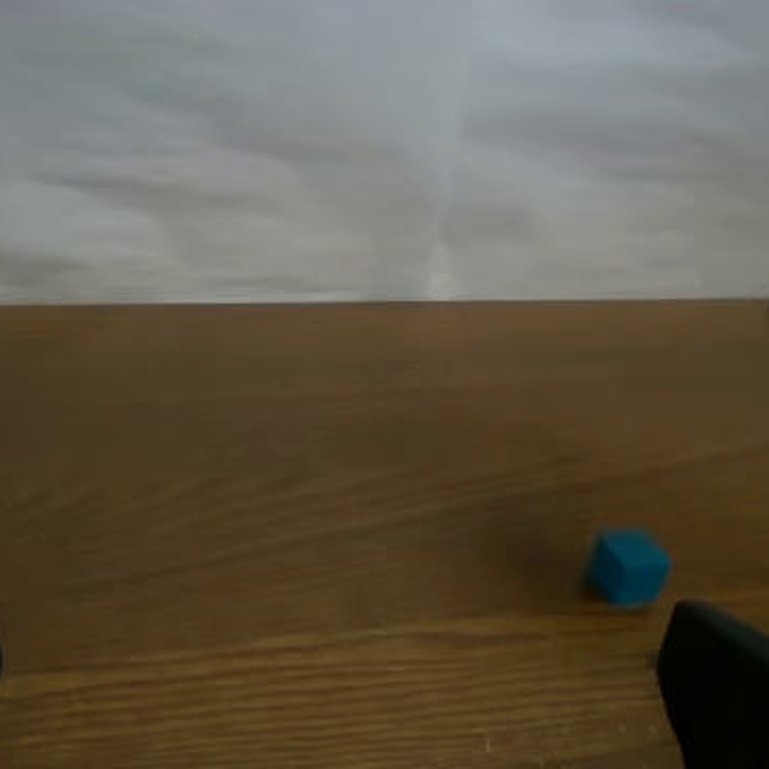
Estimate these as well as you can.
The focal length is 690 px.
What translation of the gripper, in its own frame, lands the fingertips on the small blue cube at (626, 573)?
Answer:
14.5 centimeters right; 15.9 centimeters down; 19.7 centimeters forward
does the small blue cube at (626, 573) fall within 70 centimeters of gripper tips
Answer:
Yep
